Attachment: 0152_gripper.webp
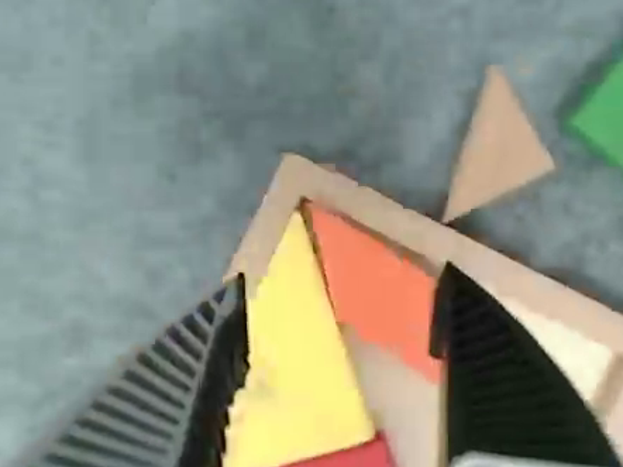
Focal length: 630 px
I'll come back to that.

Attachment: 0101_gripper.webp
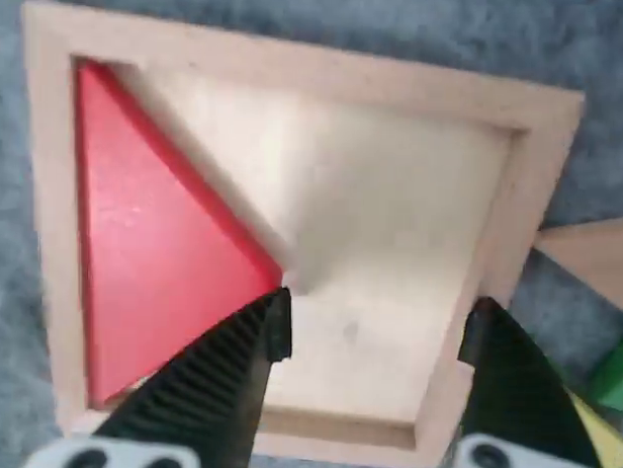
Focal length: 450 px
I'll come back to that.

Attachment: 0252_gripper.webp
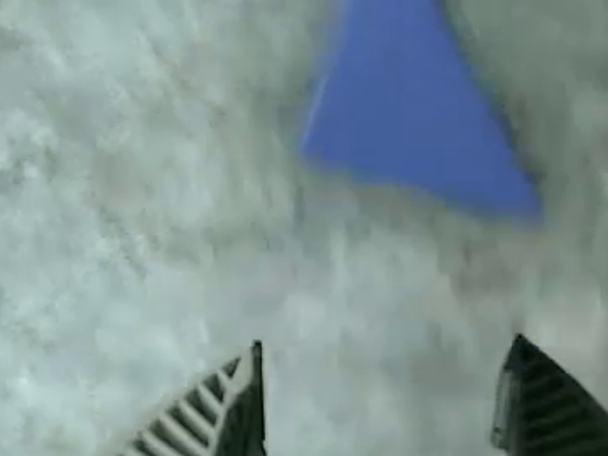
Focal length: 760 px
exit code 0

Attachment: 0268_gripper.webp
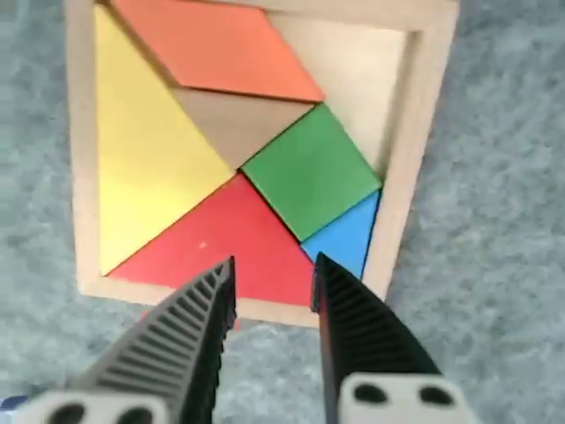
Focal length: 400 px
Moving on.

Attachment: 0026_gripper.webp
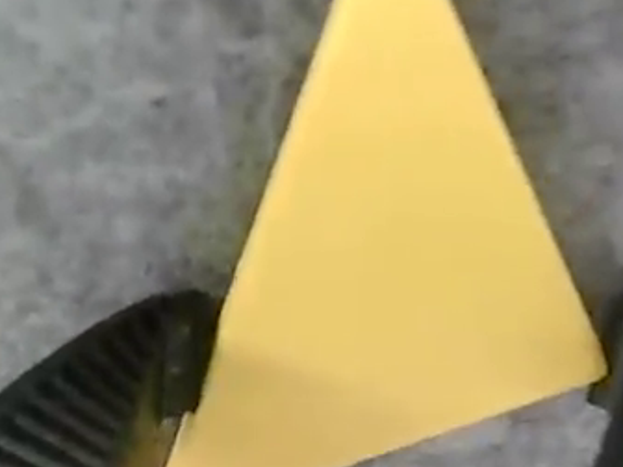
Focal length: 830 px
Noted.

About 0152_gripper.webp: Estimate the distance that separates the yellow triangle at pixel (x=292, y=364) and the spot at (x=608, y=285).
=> 9.0 centimetres.
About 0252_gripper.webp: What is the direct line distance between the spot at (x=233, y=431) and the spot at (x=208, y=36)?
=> 7.3 centimetres.
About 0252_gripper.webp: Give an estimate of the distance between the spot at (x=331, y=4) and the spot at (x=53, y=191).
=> 6.3 centimetres.
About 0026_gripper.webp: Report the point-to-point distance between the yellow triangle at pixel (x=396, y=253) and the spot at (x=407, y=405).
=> 2.5 centimetres.
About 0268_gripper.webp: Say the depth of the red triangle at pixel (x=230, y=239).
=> 14.9 centimetres.
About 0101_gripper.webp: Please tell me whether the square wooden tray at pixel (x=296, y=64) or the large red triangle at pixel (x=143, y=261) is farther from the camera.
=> The large red triangle.
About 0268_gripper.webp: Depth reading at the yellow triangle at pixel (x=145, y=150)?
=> 14.0 centimetres.
